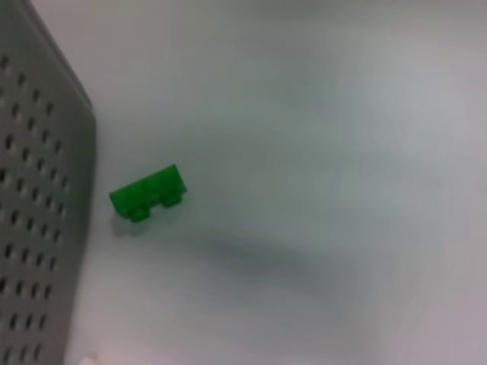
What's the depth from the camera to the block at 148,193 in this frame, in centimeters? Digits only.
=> 20.0
